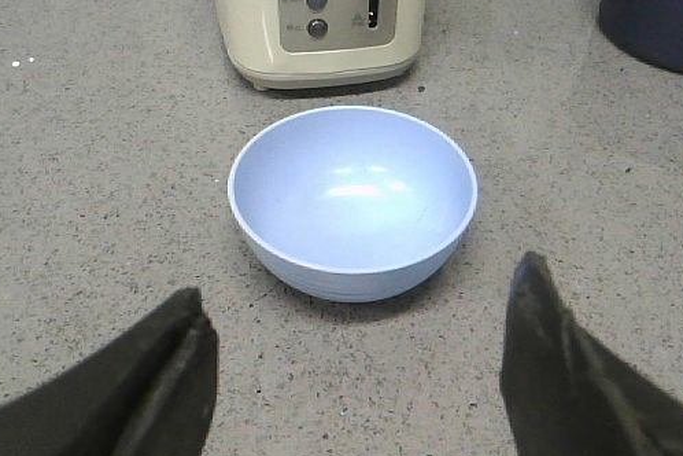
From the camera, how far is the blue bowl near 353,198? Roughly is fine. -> 41cm
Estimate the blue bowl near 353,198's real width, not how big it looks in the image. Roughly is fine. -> 13cm
